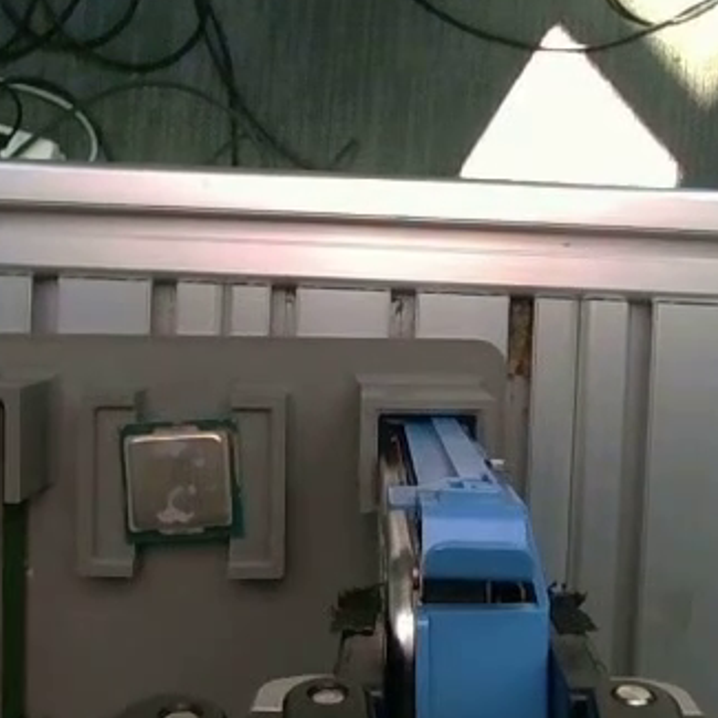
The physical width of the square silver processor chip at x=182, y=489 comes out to 3.4 centimeters.
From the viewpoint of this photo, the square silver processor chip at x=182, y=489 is 27.0 centimeters away.
